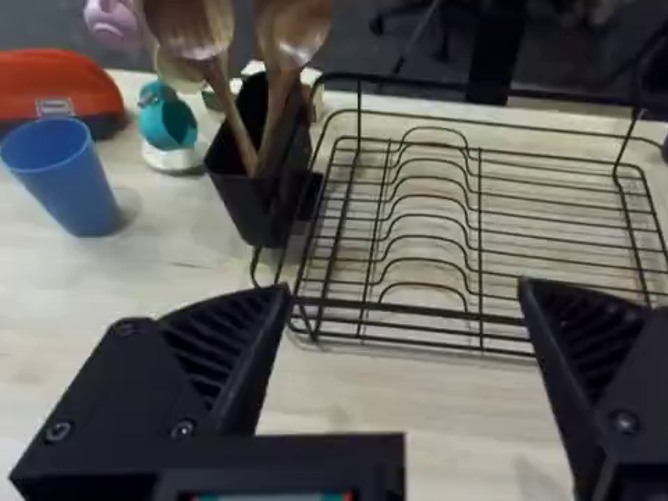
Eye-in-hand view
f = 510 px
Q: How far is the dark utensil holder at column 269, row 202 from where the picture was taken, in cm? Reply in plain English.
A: The dark utensil holder at column 269, row 202 is at a depth of 44.2 cm.
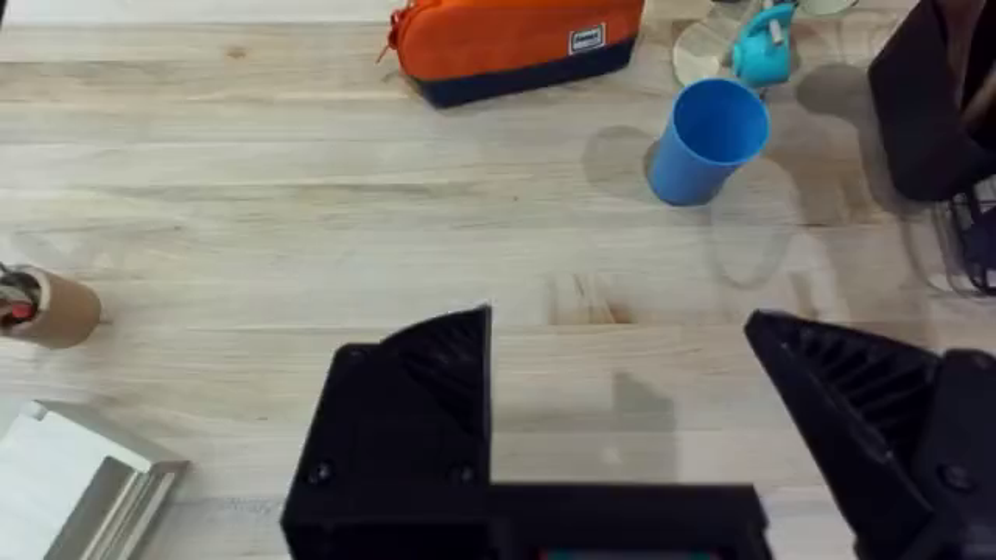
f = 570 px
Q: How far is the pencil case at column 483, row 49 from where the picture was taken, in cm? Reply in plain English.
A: The pencil case at column 483, row 49 is at a depth of 50.5 cm.
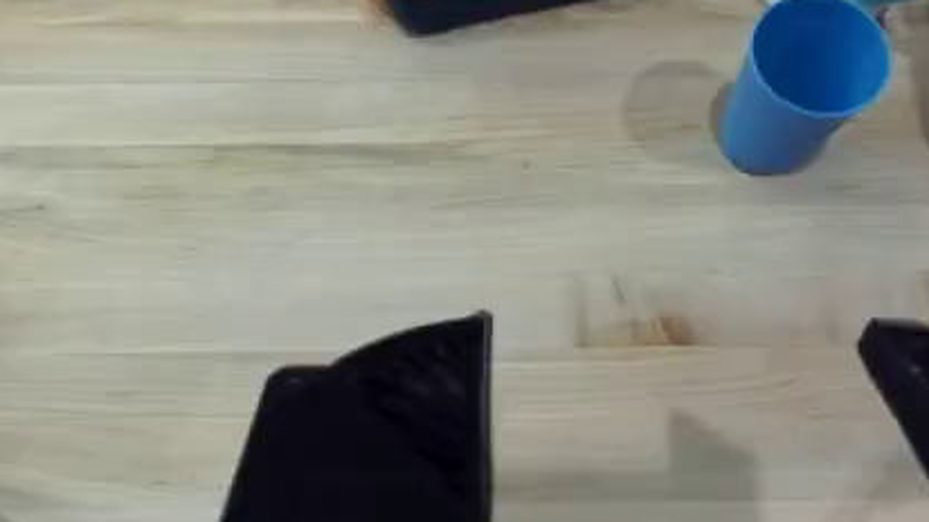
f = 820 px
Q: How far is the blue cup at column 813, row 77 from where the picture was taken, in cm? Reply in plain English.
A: The blue cup at column 813, row 77 is at a depth of 50.0 cm.
